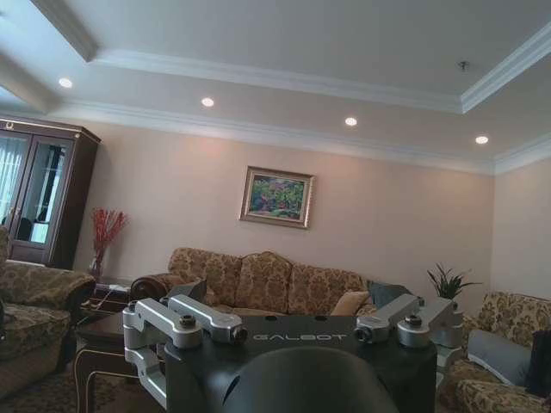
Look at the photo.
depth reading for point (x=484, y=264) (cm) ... 396
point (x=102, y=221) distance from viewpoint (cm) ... 370
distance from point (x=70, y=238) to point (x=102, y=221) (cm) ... 42
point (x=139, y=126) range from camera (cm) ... 411
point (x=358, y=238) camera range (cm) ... 397
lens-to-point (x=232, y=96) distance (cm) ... 346
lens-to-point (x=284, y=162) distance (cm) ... 409
